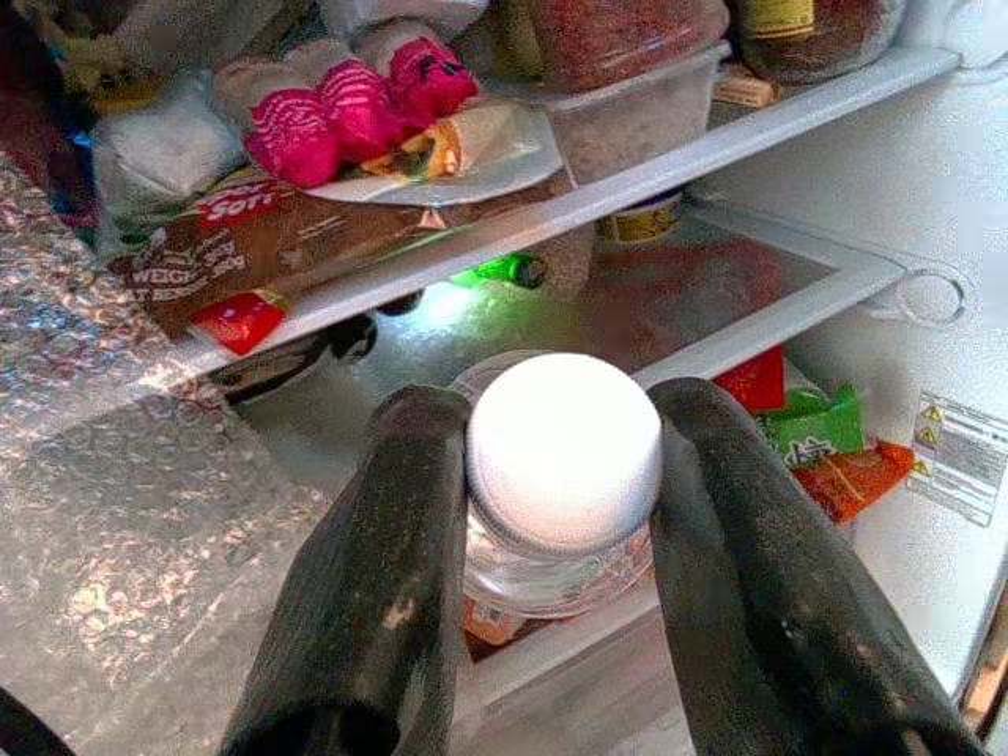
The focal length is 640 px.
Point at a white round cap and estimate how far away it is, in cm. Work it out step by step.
Position in the image: (564, 432)
Opposite edges: (563, 355), (563, 555)
Span in the image = 555 − 355 = 200 px
Physical span ≈ 2.7 cm
Distance from the camera = focal length × physical span ÷ span in the image = 640 × 2.7 ÷ 200 = 8.6 cm
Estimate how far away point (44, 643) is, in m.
0.210
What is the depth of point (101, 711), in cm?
21.6
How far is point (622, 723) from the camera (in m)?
0.647
